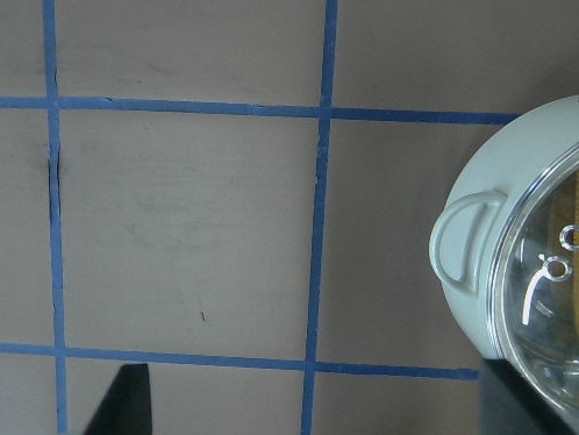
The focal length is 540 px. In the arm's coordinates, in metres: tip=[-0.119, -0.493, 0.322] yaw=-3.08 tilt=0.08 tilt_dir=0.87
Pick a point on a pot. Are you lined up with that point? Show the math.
Pot: pixel (474, 201)
Where the gripper would land: (302, 187)
Offset right in the picture ~ 0.111 m
Offset up in the picture ~ 0.011 m (measured in the arm's xy plane; from this camera angle, the point appears below the landing spot)
Picture right, in the arm's axes = (cos(yaw), sin(yaw)) = (cos(-3.08), sin(-3.08)) = (-0.998, -0.062)
Picture up, in the arm's axes = (-sin(yaw), cos(yaw)) = (0.062, -0.998)
Move = offset right * picture right + offset up * picture up = 0.111 * (-0.998, -0.062) + 0.011 * (0.062, -0.998) = (-0.110, -0.018) m
New position = tip + move = (-0.119, -0.493) + (-0.110, -0.018) = (-0.229, -0.511) m
Length of the move = sqrt((-0.110)**2 + (-0.018)**2) = 0.111 m
Lined up (within 0.02 m)? 0.111 >= 0.02, so no
